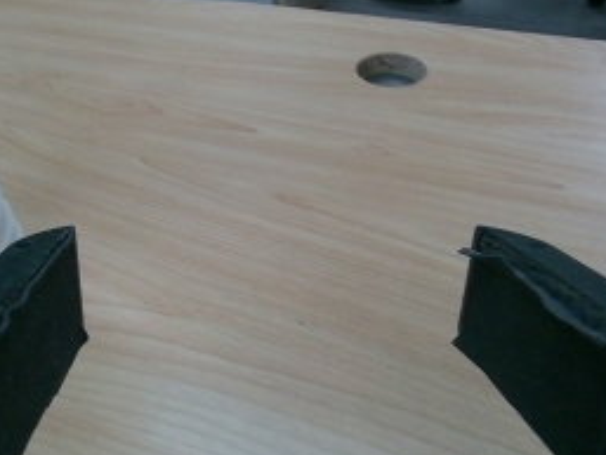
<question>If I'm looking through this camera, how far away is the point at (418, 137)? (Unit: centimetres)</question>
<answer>Relative to the camera, the point at (418, 137) sits at a depth of 32.3 centimetres.</answer>
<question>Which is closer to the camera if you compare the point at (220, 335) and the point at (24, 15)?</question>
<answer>Between the point at (220, 335) and the point at (24, 15), the one more in the foreground is the point at (220, 335).</answer>
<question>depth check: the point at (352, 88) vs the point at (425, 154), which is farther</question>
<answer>Between the point at (352, 88) and the point at (425, 154), the more distant from the lens is the point at (352, 88).</answer>
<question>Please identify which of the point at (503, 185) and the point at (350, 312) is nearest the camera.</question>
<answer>Of the point at (350, 312) and the point at (503, 185), the one nearer the lens is the point at (350, 312).</answer>
